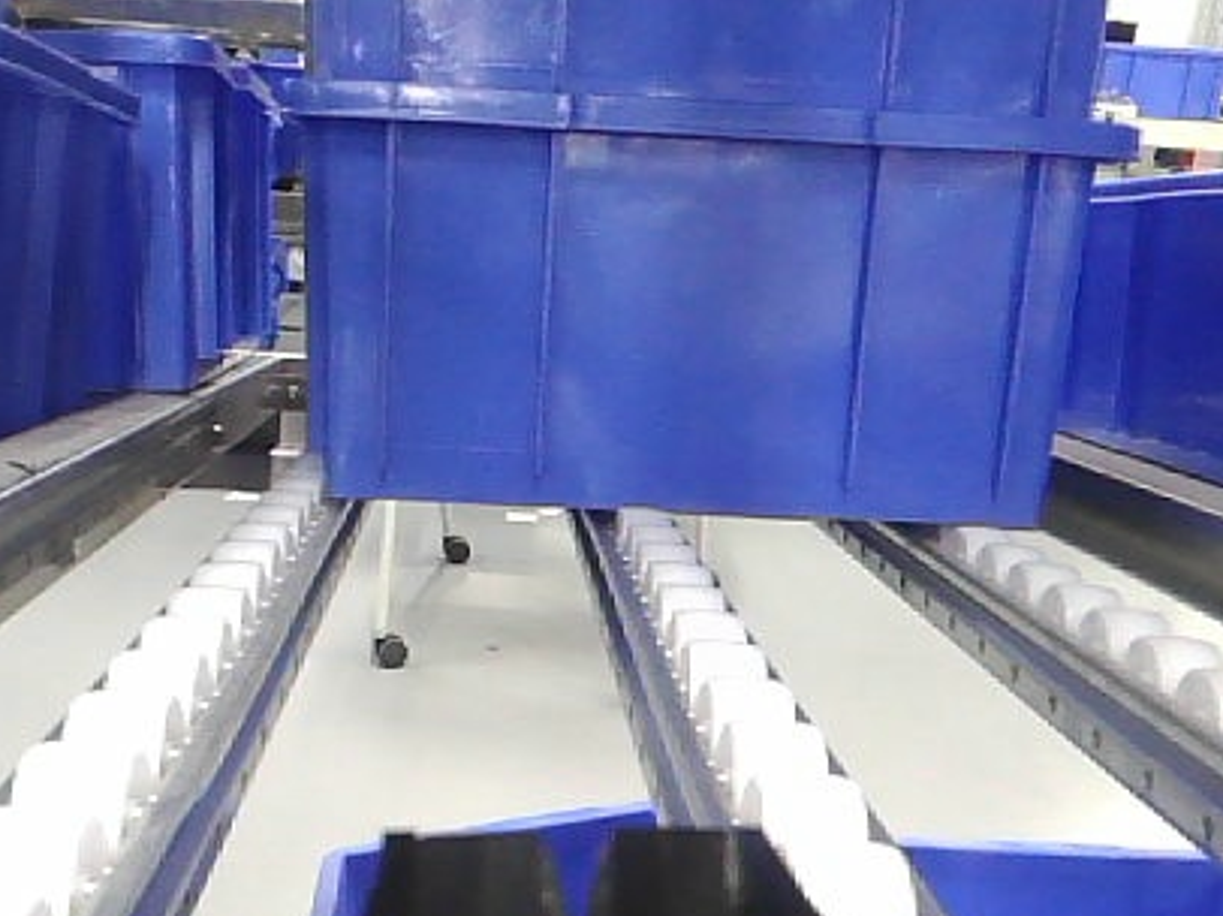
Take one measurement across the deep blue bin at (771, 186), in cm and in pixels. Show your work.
Real size: about 32.5 cm
Opposite edges: (308, 186), (1085, 186)
Size in the image = 1085 - 308 = 777 px
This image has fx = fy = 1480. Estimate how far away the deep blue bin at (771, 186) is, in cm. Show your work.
Depth = focal length * real size / size in the image = 1480 * 32.5 / 777 = 61.9 cm
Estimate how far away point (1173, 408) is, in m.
0.83
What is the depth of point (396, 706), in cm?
221.6
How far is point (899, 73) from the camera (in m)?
0.61
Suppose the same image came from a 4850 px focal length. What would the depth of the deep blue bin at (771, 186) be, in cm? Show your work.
Depth = focal length * real size / size in the image = 4850 * 32.5 / 777 = 202.9 cm
